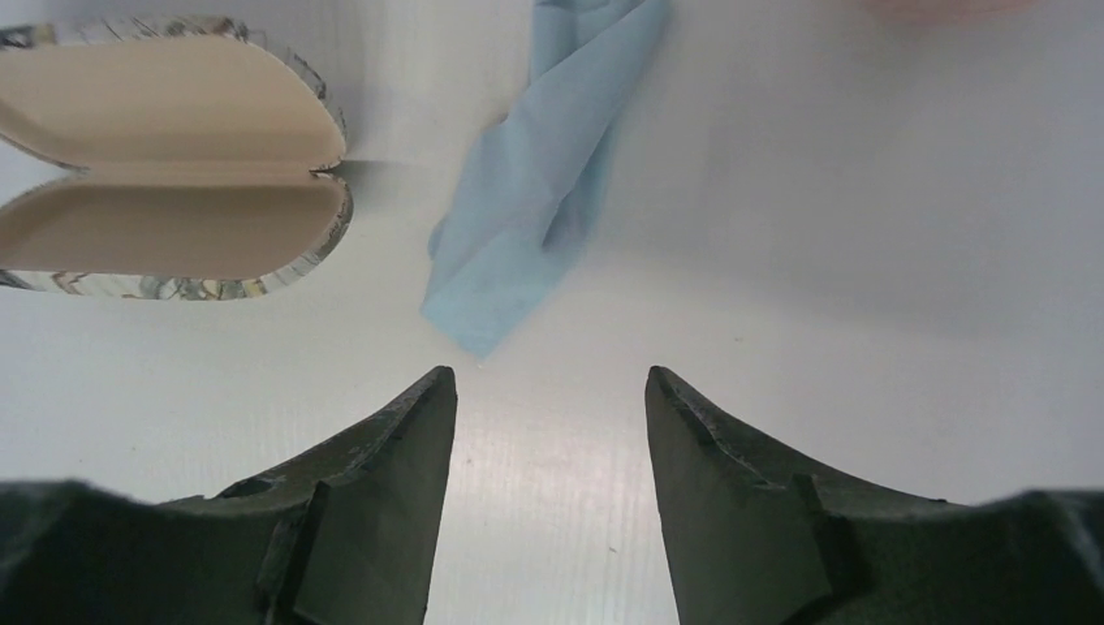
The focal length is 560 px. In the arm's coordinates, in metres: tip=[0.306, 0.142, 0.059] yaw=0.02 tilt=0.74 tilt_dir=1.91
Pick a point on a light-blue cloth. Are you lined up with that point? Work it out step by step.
Light-blue cloth: at (508, 240)
Spot straight below the gripper: (592, 331)
Error right in the image ≈ -0.022 m
Error up in the image ≈ 0.033 m
Image right, in the arm's axes = (cos(yaw), sin(yaw)) = (cos(0.02), sin(0.02)) = (1.000, 0.020)
Image up, in the arm's axes = (-sin(yaw), cos(yaw)) = (-0.020, 1.000)
Move = error right × image right + error up × image up = -0.022 × (1.000, 0.020) + 0.033 × (-0.020, 1.000) = (-0.023, 0.033) m
Target = tip + move = (0.306, 0.142) + (-0.023, 0.033) = (0.283, 0.175) m
Distance to move = √((-0.023)² + 0.033²) = 0.040 m
Lined up (within 0.02 m)? 0.040 ≥ 0.02, so no
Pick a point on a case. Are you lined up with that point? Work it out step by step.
Case: at (185, 113)
Spot straight below the gripper: (592, 331)
Error right in the image ≈ -0.148 m
Error up in the image ≈ 0.077 m
Image right, in the arm's axes = (cos(yaw), sin(yaw)) = (cos(0.02), sin(0.02)) = (1.000, 0.020)
Image up, in the arm's axes = (-sin(yaw), cos(yaw)) = (-0.020, 1.000)
Move = error right × image right + error up × image up = -0.148 × (1.000, 0.020) + 0.077 × (-0.020, 1.000) = (-0.150, 0.074) m
Target = tip + move = (0.306, 0.142) + (-0.150, 0.074) = (0.156, 0.216) m
Distance to move = √((-0.150)² + 0.074²) = 0.167 m
Lined up (within 0.02 m)? 0.167 ≥ 0.02, so no
